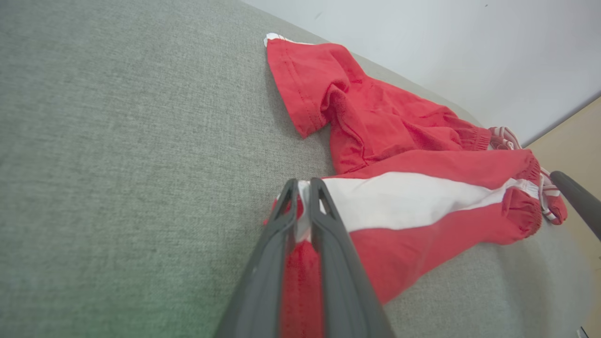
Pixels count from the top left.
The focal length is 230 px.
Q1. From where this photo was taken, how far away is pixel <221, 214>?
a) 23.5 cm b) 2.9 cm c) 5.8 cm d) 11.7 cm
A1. d

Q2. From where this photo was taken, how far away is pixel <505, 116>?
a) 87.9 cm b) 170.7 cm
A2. a

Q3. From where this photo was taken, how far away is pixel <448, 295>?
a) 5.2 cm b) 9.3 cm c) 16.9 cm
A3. c

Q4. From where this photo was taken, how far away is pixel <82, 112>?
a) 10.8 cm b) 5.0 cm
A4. a

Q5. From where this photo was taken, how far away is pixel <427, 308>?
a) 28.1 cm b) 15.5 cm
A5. b

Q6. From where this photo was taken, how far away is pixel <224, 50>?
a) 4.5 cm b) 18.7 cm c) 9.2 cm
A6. b

